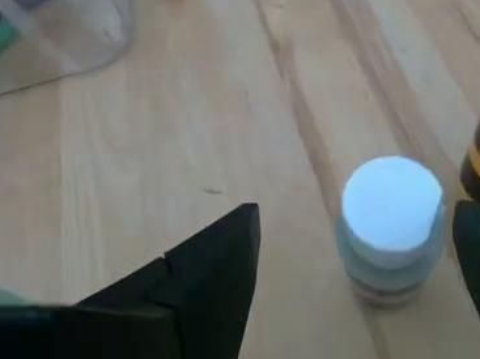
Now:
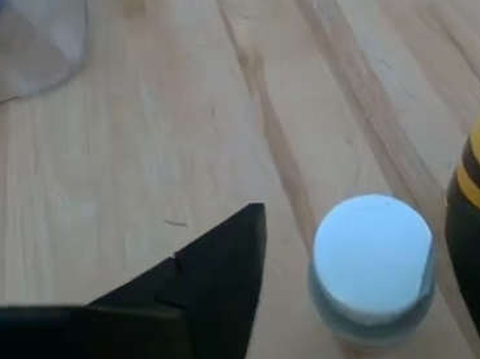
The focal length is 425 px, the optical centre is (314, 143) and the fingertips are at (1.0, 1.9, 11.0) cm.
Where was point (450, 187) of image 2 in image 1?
[463, 165]
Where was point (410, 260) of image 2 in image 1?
[421, 210]
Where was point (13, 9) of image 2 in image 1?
out of view
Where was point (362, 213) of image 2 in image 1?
[383, 171]
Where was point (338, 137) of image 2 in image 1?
[361, 120]
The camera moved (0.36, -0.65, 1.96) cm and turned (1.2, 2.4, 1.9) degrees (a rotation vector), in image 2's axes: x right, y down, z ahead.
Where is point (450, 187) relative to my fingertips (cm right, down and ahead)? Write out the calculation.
Same point in image 1: (463, 165)
Lens distortion: small
Corrected for the turn = (463, 165) rotated by (-1.2, -2.4, -1.9) degrees = (444, 169)
Parallax in y = 169 - 187 = -18 px
Pixels from centre = 169 - 143 = 26 px
Depth = (focal length × move down - pixels from centre × move ahead) / parallax = (425 × (-0.65) - 26 × 1.96) / (-18) = (-276.25 - 50.96) / (-18) = -327.21 / (-18) = 18.2 cm
Right of the camera = (x - centre x) × depth / focal length = (450 - 314) × 18.2 / 425 = 5.8 cm
Down from the camera = (y - centre y) × depth / focal length = (187 - 143) × 18.2 / 425 = 1.9 cm
Offset = (right, down, depth) - fingertips = (5.8, 1.9, 18.2) - (1.0, 1.9, 11.0) = (4.8, 0.0, 7.2) cm
Between the fingers? no
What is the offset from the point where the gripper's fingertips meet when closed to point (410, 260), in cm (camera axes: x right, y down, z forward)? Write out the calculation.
Same point in image 1: (421, 210)
Lens distortion: small
Corrected for the turn = (421, 210) rotated by (-1.2, -2.4, -1.9) degrees = (405, 215)
Parallax in y = 215 - 260 = -45 px
Pixels from centre = 215 - 143 = 72 px
Depth = (focal length × move down - pixels from centre × move ahead) / parallax = (425 × (-0.65) - 72 × 1.96) / (-45) = (-276.25 - 141.12) / (-45) = -417.37 / (-45) = 9.3 cm
Right of the camera = (x - centre x) × depth / focal length = (410 - 314) × 9.3 / 425 = 2.1 cm
Down from the camera = (y - centre y) × depth / focal length = (260 - 143) × 9.3 / 425 = 2.6 cm
Offset = (right, down, depth) - fingertips = (2.1, 2.6, 9.3) - (1.0, 1.9, 11.0) = (1.1, 0.7, -1.7) cm
Between the fingers? yes
